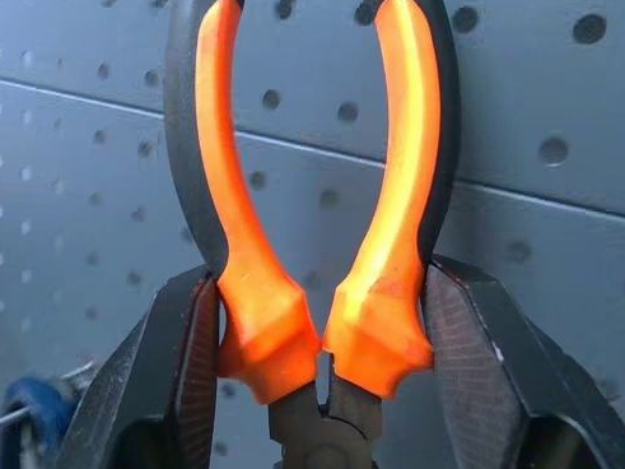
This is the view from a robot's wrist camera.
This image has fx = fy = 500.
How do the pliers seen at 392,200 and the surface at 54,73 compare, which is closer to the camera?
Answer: pliers seen at 392,200
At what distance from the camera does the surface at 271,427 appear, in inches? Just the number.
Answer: 3.4
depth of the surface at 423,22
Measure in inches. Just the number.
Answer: 3.4
